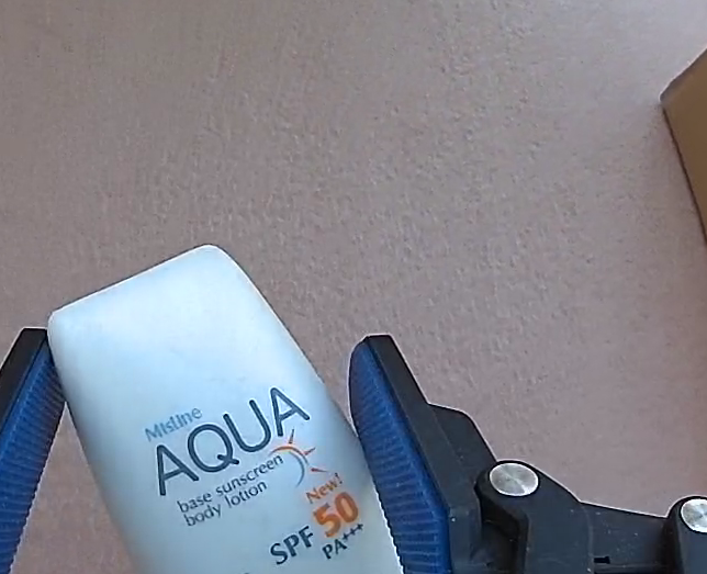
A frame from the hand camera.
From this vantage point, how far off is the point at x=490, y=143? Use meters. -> 0.318 meters
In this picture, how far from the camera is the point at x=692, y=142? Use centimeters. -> 35.5 centimeters
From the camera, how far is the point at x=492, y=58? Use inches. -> 13.3 inches
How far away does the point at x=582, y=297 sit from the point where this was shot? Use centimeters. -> 30.8 centimeters
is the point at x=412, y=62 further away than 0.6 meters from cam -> No
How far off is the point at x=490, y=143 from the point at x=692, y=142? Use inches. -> 5.5 inches
